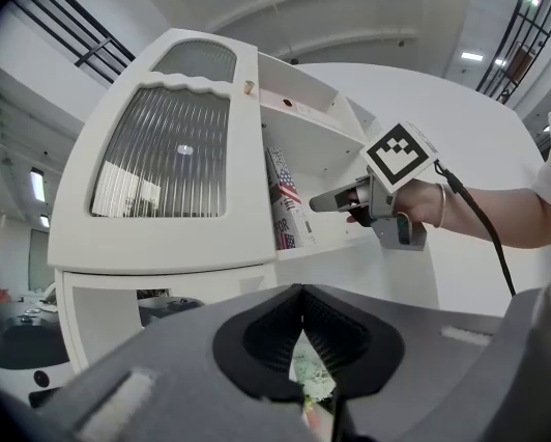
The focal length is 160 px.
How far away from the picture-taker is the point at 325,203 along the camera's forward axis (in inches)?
9.41

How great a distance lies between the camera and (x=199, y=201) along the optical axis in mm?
193

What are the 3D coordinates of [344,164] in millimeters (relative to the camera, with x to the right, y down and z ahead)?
(262, -218, 539)

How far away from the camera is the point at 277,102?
0.32 meters

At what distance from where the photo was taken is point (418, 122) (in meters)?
0.48

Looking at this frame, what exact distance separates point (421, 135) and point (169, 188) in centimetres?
31.4

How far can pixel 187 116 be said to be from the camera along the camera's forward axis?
0.21 metres

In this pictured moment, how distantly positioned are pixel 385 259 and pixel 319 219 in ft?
1.49

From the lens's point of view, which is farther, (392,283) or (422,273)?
(392,283)

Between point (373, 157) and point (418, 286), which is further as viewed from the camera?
point (418, 286)

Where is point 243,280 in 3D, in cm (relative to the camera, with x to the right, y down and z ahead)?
(-4.2, 7.7, 19.8)

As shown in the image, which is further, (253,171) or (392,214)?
(253,171)

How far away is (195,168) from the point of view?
20.1 cm

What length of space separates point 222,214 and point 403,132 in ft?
0.78

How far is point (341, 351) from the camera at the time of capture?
6.8 cm

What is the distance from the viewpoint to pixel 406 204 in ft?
0.53

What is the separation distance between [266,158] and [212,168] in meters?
0.18

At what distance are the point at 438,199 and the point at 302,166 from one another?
467 millimetres

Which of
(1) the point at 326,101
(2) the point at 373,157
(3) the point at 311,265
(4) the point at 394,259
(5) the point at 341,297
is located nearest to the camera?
(5) the point at 341,297

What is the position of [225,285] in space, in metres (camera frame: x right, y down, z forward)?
(-0.063, 0.080, 0.187)

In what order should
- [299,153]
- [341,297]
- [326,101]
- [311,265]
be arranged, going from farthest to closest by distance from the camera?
1. [311,265]
2. [326,101]
3. [299,153]
4. [341,297]

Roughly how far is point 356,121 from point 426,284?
2.531ft

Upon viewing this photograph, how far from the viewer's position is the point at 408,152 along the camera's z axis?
122mm
